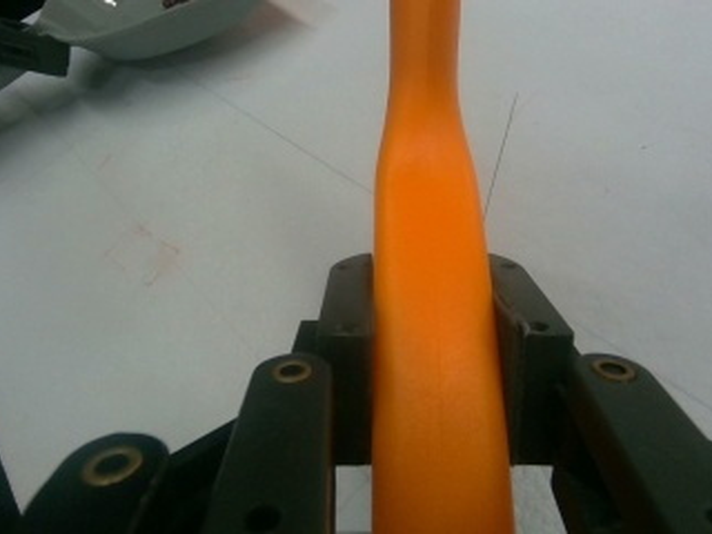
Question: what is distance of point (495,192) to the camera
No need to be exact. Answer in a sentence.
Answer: The camera sees point (495,192) at a depth of 218 mm.

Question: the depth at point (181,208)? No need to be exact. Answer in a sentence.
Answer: The estimated depth of point (181,208) from the camera is 272 mm.

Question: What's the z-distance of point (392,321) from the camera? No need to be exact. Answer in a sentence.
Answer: In camera coordinates, point (392,321) has a depth of 85 mm.

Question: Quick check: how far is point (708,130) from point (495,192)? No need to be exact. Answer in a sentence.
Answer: Measured in 3D, the distance from point (708,130) to point (495,192) is 97 mm.

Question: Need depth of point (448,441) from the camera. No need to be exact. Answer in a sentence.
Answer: Measured from the camera, point (448,441) is 75 mm away.

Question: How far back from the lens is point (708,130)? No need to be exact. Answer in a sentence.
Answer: The range from the camera to point (708,130) is 205 mm.

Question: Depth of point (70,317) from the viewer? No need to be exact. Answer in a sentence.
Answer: Along the camera's viewing axis, point (70,317) is 250 mm out.

